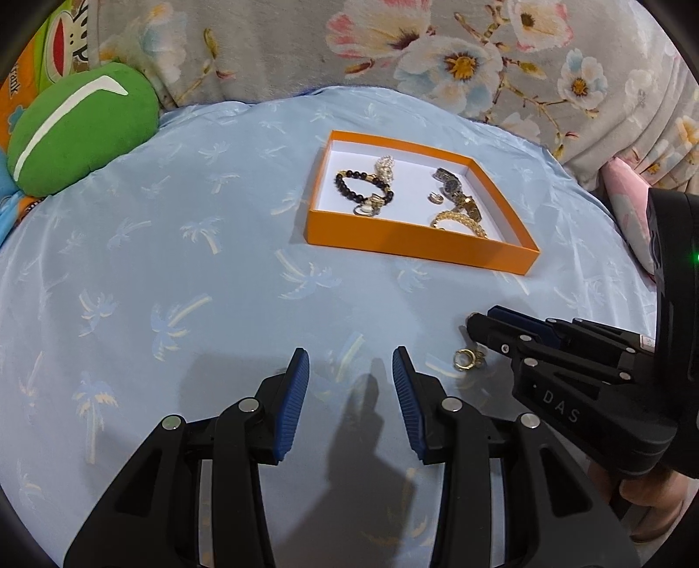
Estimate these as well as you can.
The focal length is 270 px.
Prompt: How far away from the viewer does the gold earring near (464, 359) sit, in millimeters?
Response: 154 mm

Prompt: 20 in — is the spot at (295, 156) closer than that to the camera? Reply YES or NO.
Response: YES

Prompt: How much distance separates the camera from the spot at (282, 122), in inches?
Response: 14.2 in

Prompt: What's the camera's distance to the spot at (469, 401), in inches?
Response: 5.3 in

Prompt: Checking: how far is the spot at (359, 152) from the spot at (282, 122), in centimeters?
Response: 14.5 cm

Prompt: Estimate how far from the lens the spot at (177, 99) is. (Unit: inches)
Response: 14.4 in

